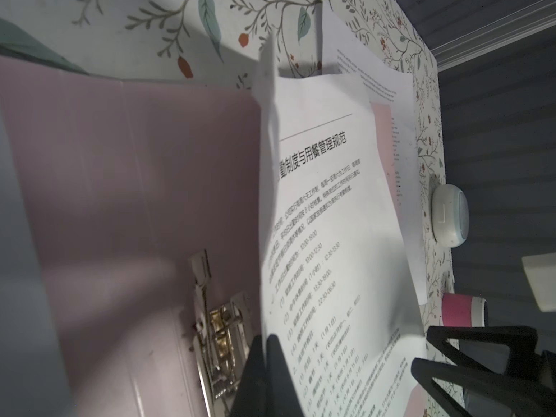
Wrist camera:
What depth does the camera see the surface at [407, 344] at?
Roughly 24.7 centimetres.
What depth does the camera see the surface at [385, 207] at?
Roughly 23.3 centimetres.
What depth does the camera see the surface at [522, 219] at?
Roughly 52.2 centimetres.
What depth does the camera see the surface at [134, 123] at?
Roughly 10.0 centimetres.
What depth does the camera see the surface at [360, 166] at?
Roughly 20.7 centimetres.
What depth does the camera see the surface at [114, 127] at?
Roughly 9.5 centimetres.
